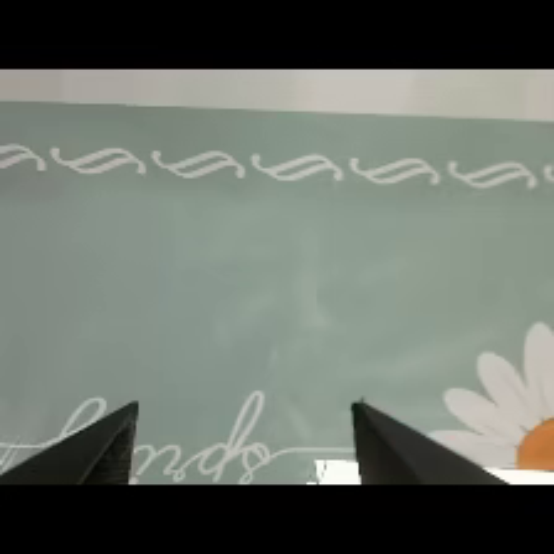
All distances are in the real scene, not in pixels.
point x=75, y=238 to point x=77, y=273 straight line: 1.4 cm
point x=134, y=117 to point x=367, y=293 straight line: 11.3 cm
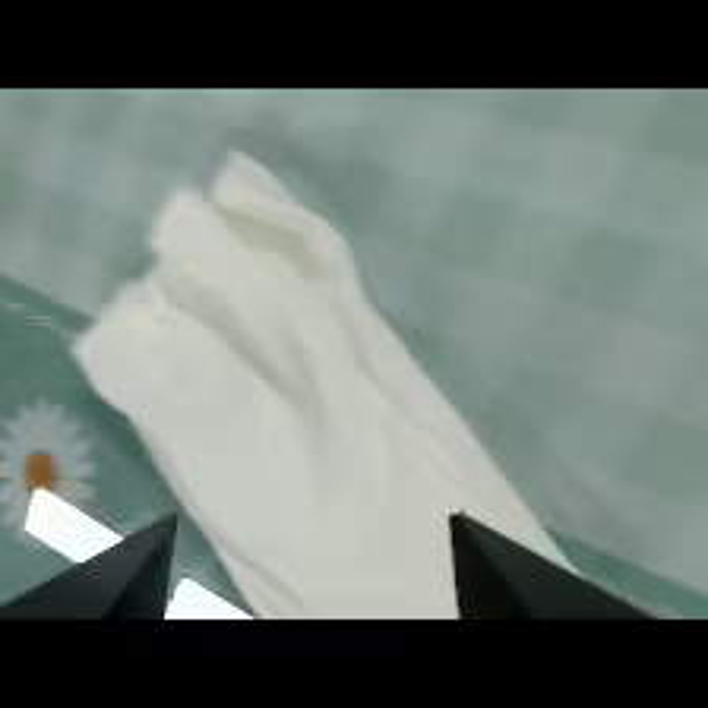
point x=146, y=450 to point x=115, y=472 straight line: 3.9 cm
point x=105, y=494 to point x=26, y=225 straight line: 21.6 cm
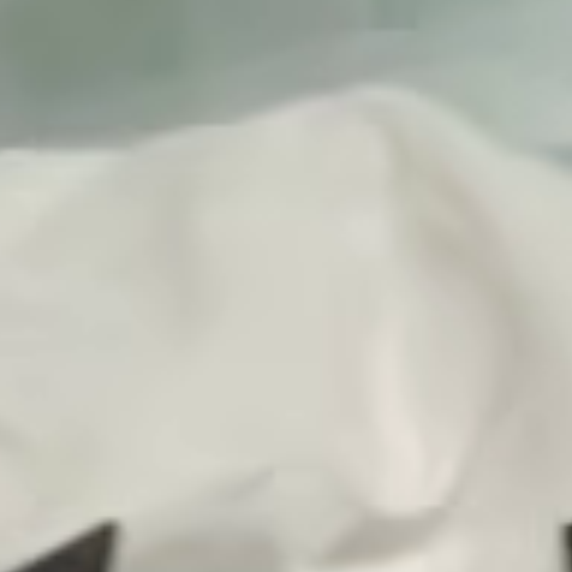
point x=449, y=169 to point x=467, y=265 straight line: 2.2 cm
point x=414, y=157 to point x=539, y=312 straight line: 4.3 cm
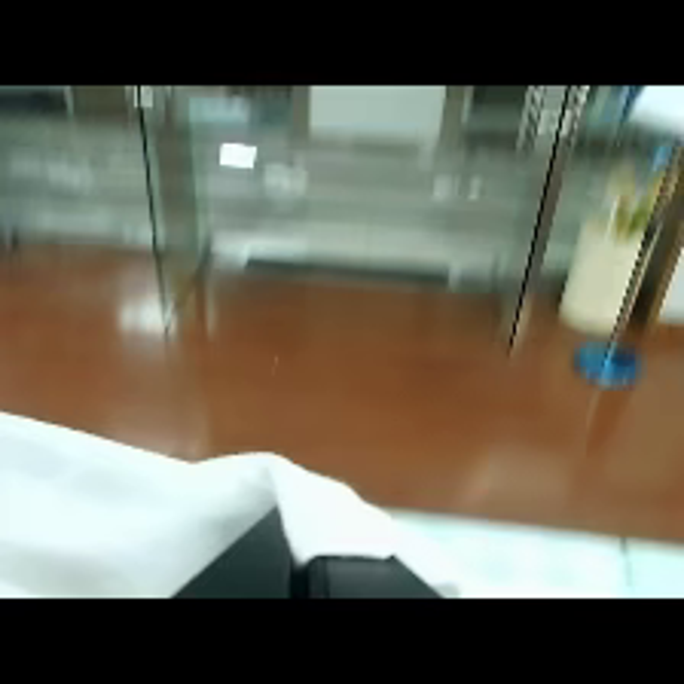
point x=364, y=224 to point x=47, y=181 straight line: 74.6 cm
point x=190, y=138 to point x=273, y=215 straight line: 23.9 cm
